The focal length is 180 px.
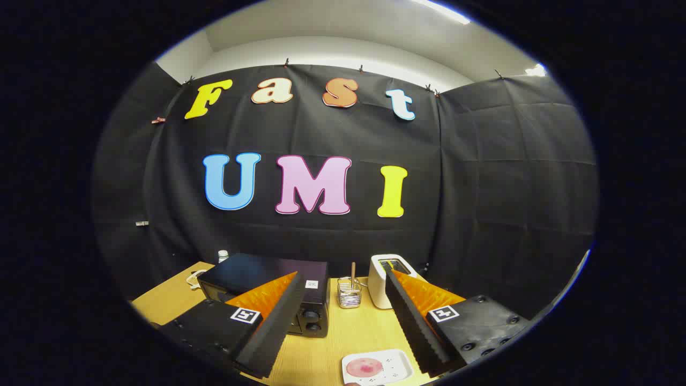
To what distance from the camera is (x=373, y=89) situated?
34.79 inches

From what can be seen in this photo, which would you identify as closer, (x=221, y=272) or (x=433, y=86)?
(x=221, y=272)

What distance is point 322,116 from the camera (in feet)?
2.686

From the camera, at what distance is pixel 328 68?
2.640ft

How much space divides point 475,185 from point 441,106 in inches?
27.98

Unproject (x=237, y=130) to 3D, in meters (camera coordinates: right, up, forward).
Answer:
(-0.571, 0.414, 0.714)

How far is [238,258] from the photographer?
0.443m

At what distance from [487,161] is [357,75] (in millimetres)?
983

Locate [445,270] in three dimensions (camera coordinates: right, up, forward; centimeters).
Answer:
(62.2, -51.6, 91.4)

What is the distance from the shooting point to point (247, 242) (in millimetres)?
745

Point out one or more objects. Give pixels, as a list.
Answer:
- wire basket [350, 295]
- wooden table [332, 343]
- white toaster [383, 281]
- white tray [399, 370]

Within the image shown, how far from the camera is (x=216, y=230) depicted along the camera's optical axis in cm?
70.1

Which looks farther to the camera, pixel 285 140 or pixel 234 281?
pixel 285 140

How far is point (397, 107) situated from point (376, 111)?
0.522 ft

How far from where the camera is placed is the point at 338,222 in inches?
33.61

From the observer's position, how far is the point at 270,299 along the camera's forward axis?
0.090 m

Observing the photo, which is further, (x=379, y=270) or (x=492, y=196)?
(x=492, y=196)

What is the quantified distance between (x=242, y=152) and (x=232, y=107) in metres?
0.348
